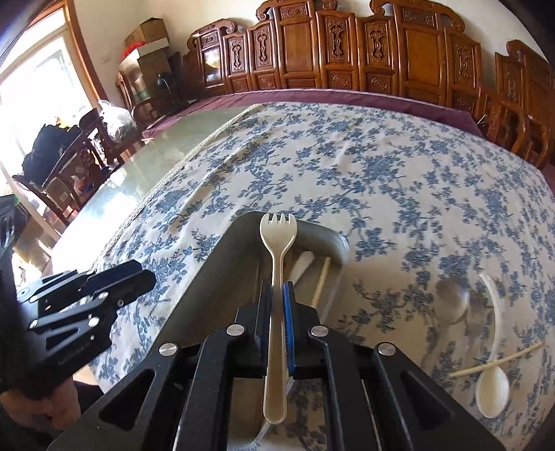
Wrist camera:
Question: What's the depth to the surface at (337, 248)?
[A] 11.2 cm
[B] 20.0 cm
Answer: B

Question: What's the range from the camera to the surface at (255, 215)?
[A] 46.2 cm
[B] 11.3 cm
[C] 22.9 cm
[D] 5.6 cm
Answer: C

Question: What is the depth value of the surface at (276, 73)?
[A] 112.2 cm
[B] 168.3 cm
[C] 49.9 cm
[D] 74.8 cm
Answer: A

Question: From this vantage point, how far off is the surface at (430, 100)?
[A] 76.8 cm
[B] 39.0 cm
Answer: A

